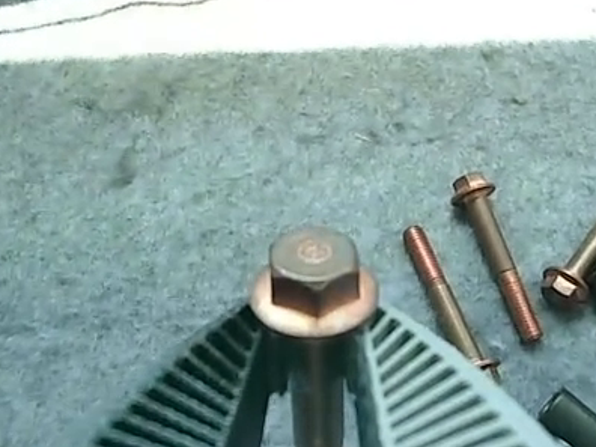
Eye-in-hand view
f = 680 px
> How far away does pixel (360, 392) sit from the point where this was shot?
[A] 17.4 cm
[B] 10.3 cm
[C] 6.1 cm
B
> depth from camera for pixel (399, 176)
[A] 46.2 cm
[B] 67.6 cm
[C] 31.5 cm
C
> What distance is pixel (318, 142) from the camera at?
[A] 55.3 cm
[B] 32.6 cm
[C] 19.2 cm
B
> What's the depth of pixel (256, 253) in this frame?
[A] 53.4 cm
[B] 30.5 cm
B
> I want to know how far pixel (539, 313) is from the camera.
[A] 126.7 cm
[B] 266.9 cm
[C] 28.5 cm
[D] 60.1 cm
C
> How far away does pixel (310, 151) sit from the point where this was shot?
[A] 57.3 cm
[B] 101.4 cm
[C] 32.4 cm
C
